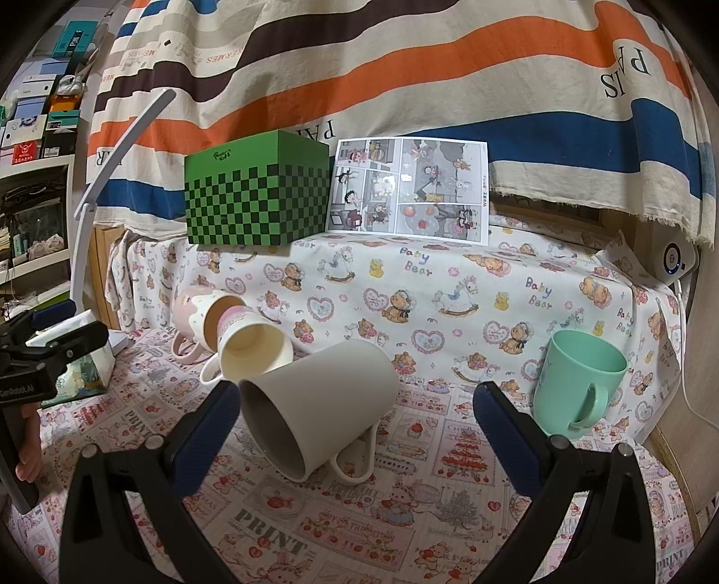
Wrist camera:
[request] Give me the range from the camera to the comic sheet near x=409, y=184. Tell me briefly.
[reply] Its depth is about 35.1cm.
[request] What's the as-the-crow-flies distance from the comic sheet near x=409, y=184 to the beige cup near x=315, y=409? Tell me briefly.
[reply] Around 31.2cm, point to point.
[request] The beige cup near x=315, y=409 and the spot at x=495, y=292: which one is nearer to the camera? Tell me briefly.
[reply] The beige cup near x=315, y=409 is closer to the camera.
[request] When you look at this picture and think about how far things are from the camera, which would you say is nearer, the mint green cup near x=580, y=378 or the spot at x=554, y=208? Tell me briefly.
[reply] It looks like the mint green cup near x=580, y=378 is nearer.
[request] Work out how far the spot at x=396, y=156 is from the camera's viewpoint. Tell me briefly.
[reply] Around 35.5cm.
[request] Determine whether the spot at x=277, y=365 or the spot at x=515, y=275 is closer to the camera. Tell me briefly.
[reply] The spot at x=515, y=275 is the nearer one.
